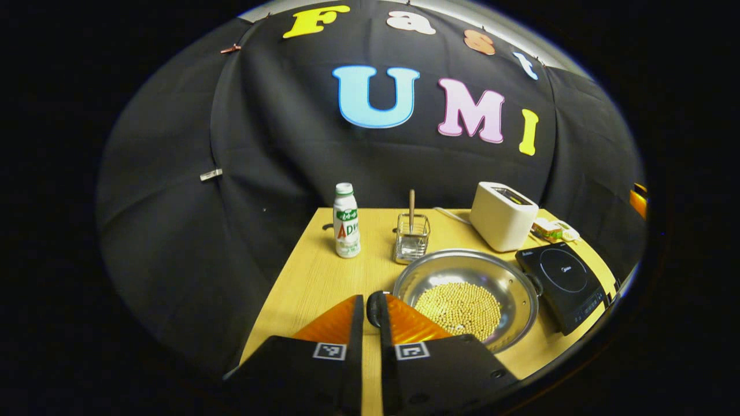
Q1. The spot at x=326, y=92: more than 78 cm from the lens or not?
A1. no

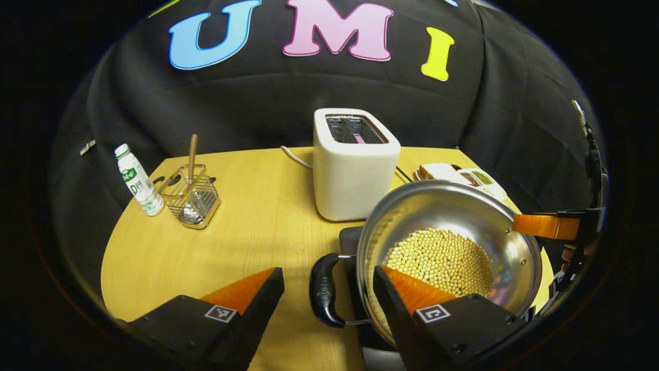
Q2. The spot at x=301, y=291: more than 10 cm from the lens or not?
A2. yes

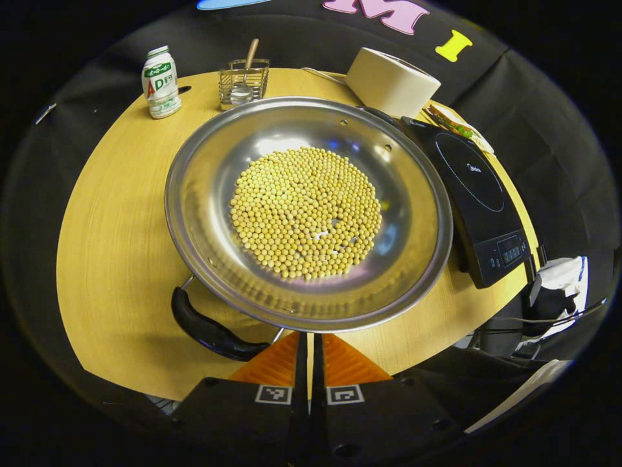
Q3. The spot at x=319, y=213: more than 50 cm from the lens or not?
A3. no

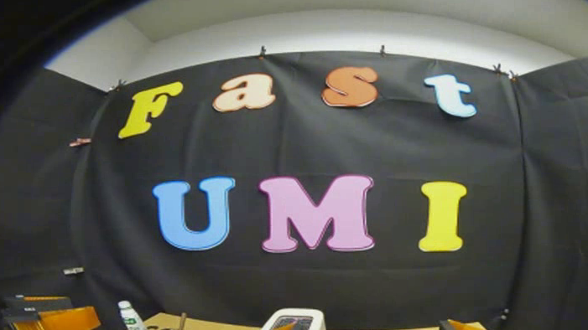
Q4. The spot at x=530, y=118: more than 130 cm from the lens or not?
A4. no

